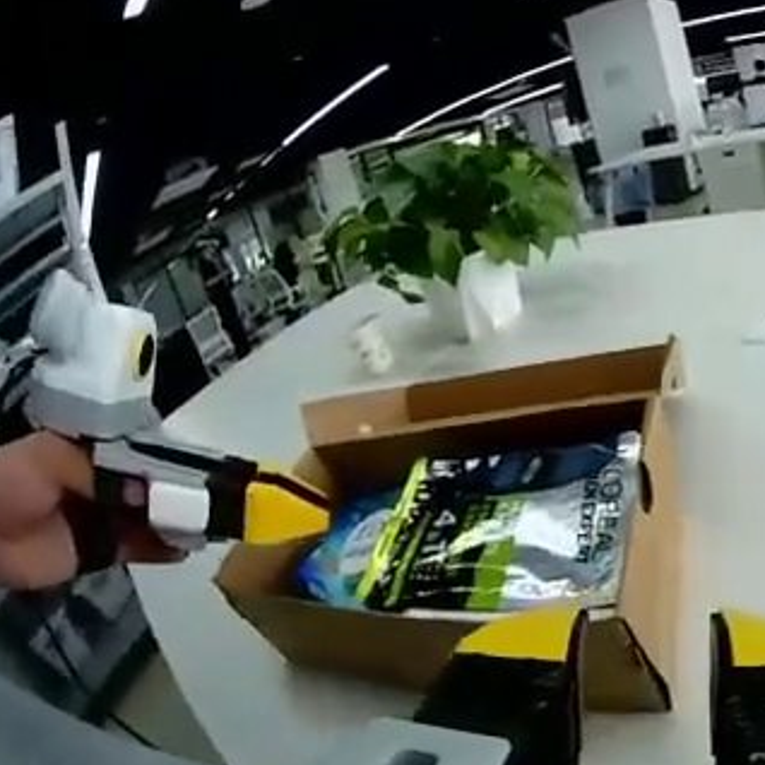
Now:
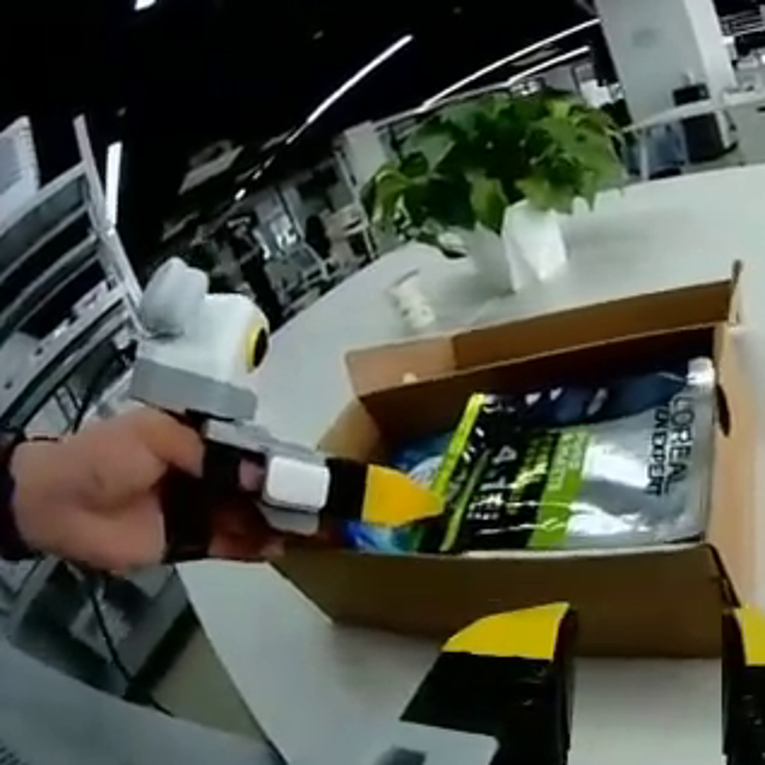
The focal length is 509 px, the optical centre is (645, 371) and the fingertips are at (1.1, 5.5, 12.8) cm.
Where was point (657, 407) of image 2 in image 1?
[587, 479]
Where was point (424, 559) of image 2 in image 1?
[369, 614]
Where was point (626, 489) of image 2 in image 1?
[556, 556]
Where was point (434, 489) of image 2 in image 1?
[379, 546]
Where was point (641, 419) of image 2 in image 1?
[571, 490]
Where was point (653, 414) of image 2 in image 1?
[582, 486]
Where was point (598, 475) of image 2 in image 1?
[530, 541]
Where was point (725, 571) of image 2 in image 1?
[637, 641]
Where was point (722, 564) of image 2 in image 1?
[634, 635]
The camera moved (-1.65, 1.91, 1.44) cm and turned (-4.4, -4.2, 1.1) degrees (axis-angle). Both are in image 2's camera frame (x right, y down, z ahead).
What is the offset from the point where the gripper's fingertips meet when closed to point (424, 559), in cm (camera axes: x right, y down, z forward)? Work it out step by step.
In image 1: (369, 614)
Lens distortion: too large to triangulate
Depth by eye ~ 19.8 cm
Right of the camera ~ -9.7 cm
Down from the camera ~ 8.3 cm
From the fingertips = (right, down, depth) - fingertips = (-9.7, 8.3, 19.8) - (1.1, 5.5, 12.8) = (-10.8, 2.8, 7.0) cm
Between the fingers? no
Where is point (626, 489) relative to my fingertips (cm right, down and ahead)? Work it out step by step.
In image 1: (556, 556)
Lens distortion: too large to triangulate
Depth by eye ~ 22.1 cm
Right of the camera = (x - centre x) * depth / focal length = (626 - 645) * 22.1 / 509 = -0.8 cm
Down from the camera = (y - centre y) * depth / focal length = (489 - 371) * 22.1 / 509 = 5.1 cm
From the fingertips = (right, down, depth) - fingertips = (-0.8, 5.1, 22.1) - (1.1, 5.5, 12.8) = (-1.9, -0.4, 9.3) cm
Between the fingers? no
